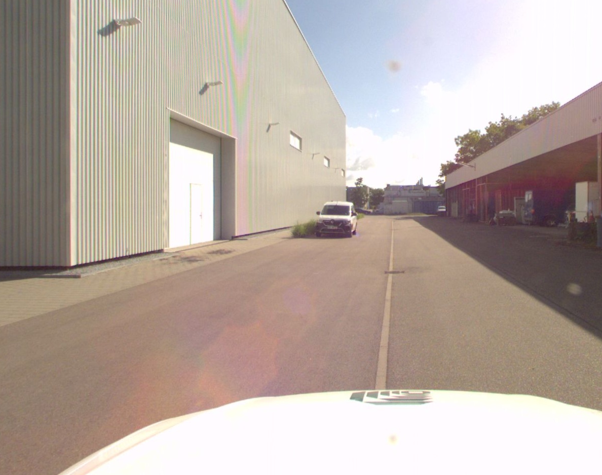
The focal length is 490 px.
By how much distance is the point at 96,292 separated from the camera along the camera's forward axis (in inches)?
362

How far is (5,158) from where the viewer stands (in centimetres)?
1174

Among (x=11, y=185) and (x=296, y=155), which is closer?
(x=11, y=185)

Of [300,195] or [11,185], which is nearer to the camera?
[11,185]

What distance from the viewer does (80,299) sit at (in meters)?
8.58

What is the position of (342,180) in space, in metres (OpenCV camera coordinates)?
(6.02, -7.60, 65.41)

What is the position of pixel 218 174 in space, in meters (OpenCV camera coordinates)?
(-3.35, -2.73, 21.95)

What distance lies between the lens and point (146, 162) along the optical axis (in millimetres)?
14685

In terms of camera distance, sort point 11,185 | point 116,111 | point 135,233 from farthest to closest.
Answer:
point 135,233, point 116,111, point 11,185

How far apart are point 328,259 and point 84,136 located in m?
7.08

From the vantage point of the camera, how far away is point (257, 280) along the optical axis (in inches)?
414

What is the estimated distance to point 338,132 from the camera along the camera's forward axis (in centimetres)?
6086

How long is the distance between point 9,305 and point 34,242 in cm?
383

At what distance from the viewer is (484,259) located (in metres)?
13.0

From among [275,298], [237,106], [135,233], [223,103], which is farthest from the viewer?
[237,106]

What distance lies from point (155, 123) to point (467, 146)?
66592mm

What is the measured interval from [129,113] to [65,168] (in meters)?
2.89

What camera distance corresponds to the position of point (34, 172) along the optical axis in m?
11.6

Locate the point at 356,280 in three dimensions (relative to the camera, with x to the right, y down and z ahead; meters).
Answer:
(1.28, 0.90, 10.66)

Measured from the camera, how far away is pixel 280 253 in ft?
53.7

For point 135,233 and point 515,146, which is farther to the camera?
point 515,146

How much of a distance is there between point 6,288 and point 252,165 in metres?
15.5

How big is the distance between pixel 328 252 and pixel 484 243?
20.6 feet
